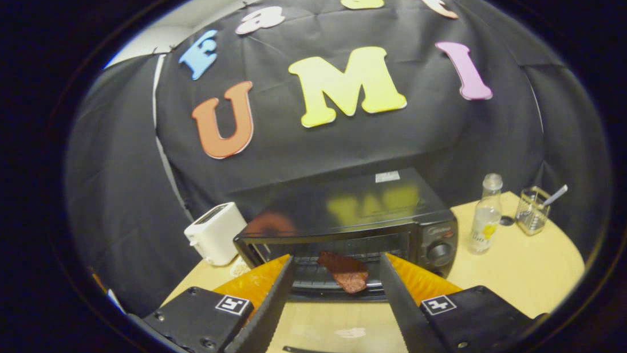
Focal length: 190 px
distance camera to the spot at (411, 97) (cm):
48.8
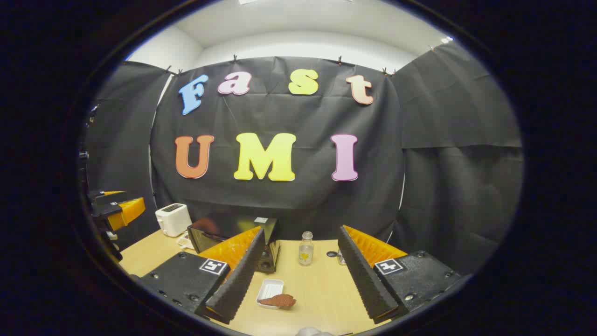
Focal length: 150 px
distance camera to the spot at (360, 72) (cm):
80.1
